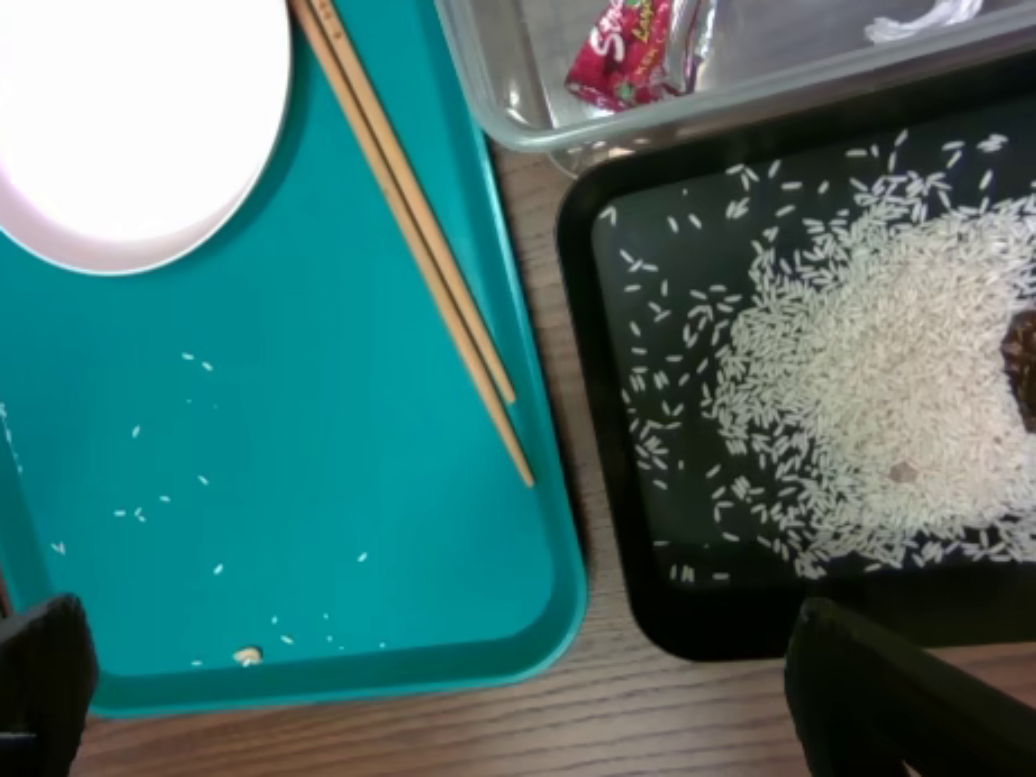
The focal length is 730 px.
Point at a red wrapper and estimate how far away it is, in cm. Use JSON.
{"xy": [639, 57], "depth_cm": 26.1}
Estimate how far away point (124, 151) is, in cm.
33.8
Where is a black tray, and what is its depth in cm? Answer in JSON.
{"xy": [953, 605], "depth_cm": 26.8}
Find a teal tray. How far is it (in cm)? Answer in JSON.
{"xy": [401, 560], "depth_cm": 33.4}
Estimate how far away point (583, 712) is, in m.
0.323
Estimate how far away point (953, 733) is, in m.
0.065
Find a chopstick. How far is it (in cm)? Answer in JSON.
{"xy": [304, 12], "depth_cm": 30.4}
